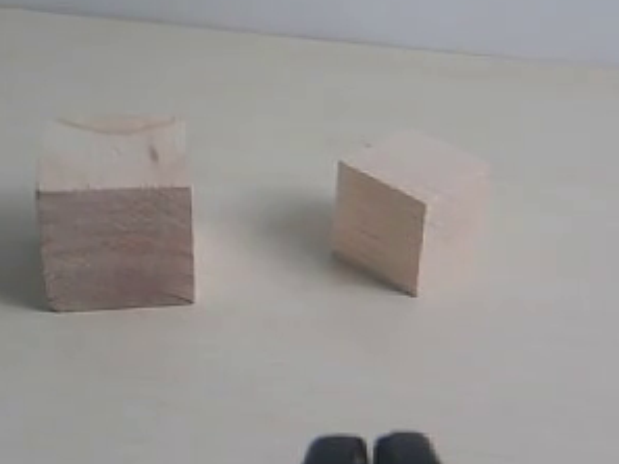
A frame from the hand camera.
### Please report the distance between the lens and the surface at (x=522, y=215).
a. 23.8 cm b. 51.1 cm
b.

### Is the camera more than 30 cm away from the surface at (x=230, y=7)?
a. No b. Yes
b.

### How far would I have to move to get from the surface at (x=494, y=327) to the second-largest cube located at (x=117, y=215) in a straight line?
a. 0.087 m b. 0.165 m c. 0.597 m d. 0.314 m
b.

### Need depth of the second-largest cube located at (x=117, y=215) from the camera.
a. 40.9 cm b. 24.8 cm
a.

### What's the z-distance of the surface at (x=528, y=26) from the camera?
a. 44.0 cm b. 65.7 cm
b.

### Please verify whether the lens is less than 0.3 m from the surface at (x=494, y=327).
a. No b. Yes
a.

